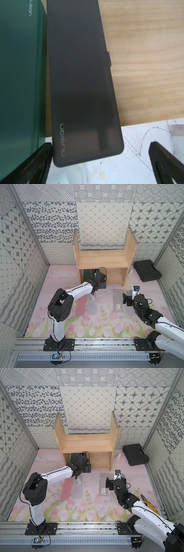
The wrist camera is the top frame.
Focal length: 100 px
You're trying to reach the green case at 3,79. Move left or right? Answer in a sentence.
The lateral correction needed for the green case at 3,79 is to the left.
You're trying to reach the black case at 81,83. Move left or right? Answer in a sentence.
The lateral correction needed for the black case at 81,83 is to the left.
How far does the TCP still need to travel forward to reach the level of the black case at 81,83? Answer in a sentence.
Depth-wise, along the approach, the black case at 81,83 lies in front of the fingers by 4.0 cm.
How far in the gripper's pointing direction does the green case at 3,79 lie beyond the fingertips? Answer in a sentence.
Moving straight along its axis, the tool tip reaches the level of the green case at 3,79 after 3.6 cm.
